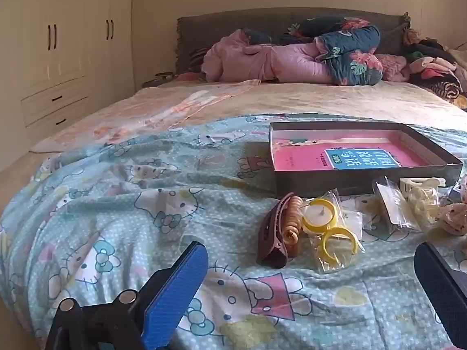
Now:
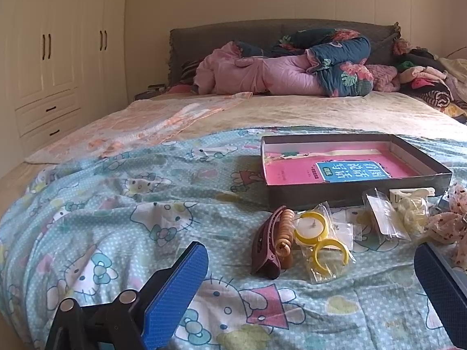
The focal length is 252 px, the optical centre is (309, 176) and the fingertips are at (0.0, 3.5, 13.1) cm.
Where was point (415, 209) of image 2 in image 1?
[426, 199]
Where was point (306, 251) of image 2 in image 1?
[314, 239]
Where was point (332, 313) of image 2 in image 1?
[340, 305]
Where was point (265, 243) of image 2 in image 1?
[272, 231]
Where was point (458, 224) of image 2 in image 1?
out of view
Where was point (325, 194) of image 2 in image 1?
[334, 181]
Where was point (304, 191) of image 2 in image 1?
[313, 178]
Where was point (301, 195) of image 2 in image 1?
[310, 181]
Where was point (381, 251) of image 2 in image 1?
[391, 241]
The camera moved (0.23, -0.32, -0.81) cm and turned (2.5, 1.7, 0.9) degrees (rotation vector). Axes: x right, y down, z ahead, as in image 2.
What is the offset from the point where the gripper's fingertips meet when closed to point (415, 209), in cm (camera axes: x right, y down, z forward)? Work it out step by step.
Match in image 1: (426, 199)
Lens distortion: too large to triangulate
Depth: about 29.0 cm
Right of the camera: about 13.1 cm
Down from the camera: about 4.0 cm
From the fingertips = (right, down, depth) - fingertips = (13.1, 4.0, 29.0) - (0.0, 3.5, 13.1) = (13.1, 0.5, 15.9) cm
Would closing now pinch that exact spot? no
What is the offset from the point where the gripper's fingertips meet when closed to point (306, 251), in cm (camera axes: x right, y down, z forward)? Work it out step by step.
Match in image 1: (314, 239)
Lens distortion: small
Corrected for the turn = (314, 239) rotated by (-2.5, -1.7, -0.9) degrees = (308, 251)
Parallax in x = 308 - 306 = 2 px, too small to triangulate
Depth: about 24.9 cm
Right of the camera: about -0.3 cm
Down from the camera: about 7.6 cm
From the fingertips = (right, down, depth) - fingertips = (-0.3, 7.6, 24.9) - (0.0, 3.5, 13.1) = (-0.3, 4.1, 11.8) cm
Would closing now pinch that exact spot? no
